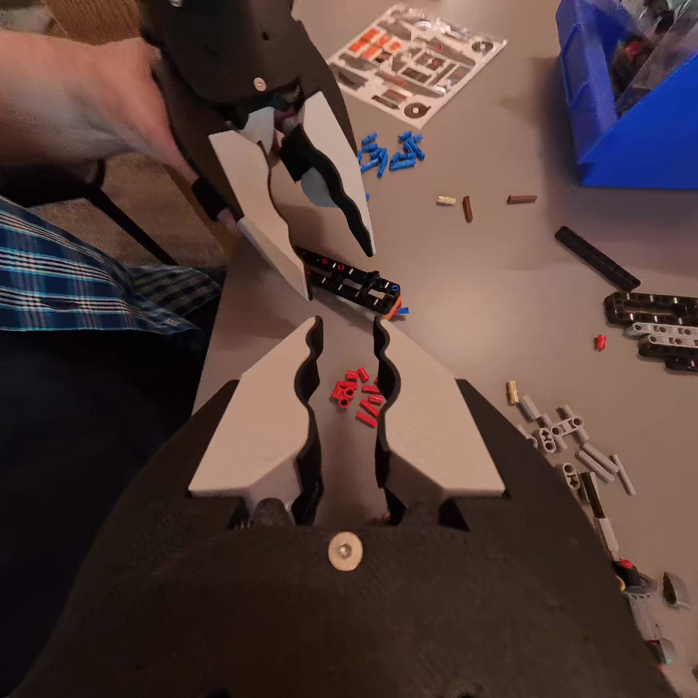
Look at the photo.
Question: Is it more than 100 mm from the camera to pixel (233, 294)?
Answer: yes

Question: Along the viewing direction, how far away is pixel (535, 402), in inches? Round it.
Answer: 8 in

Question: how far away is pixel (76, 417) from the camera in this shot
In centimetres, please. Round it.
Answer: 17 cm

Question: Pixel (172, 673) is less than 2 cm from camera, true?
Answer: no

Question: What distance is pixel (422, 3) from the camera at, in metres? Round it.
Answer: 0.36 m

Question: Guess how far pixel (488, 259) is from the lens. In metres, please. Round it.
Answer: 0.24 m

